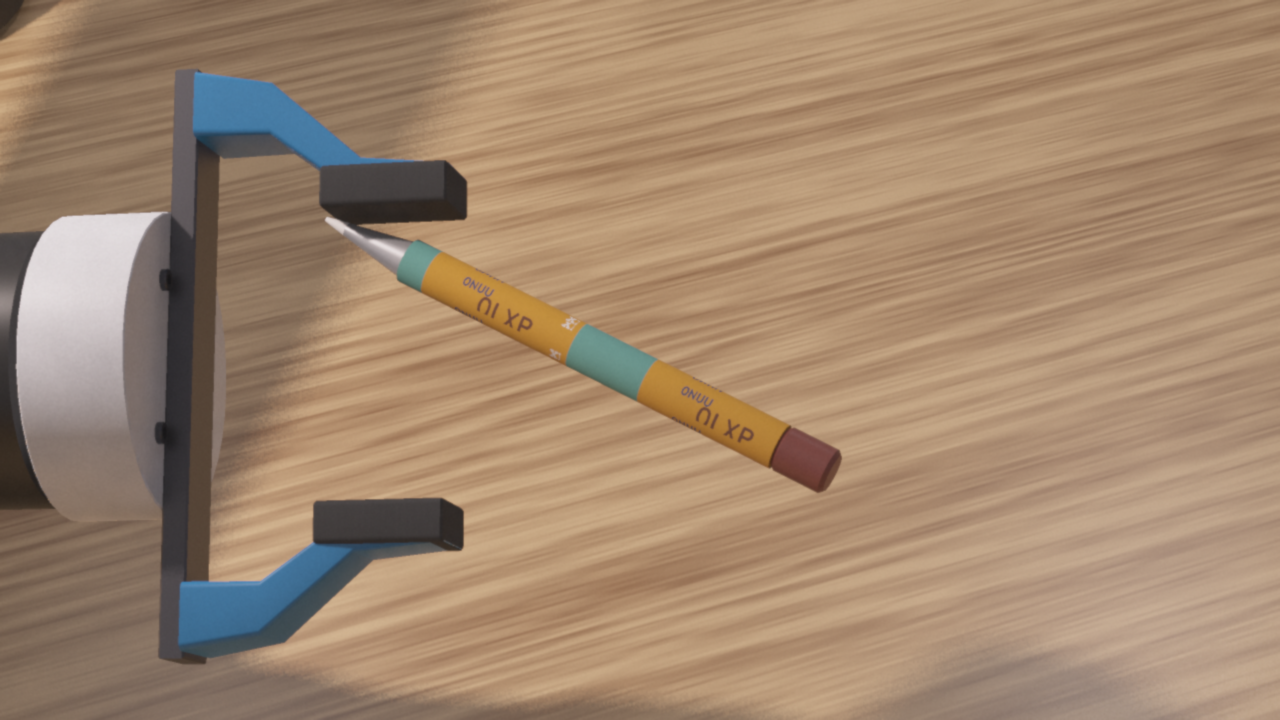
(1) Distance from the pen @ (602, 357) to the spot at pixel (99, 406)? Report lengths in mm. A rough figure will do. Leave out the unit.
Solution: 107
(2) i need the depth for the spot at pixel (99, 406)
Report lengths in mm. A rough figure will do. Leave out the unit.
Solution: 637
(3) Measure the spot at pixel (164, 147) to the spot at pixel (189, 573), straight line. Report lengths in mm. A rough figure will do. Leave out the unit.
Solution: 340
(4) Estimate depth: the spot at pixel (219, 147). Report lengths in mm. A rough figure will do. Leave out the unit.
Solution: 675
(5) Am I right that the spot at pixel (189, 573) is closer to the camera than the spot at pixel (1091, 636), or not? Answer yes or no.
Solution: Yes.
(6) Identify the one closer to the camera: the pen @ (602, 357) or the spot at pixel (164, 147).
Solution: pen @ (602, 357)
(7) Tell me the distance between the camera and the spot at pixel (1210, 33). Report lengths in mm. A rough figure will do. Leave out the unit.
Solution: 1017
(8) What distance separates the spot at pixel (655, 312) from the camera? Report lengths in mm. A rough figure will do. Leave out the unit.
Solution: 893
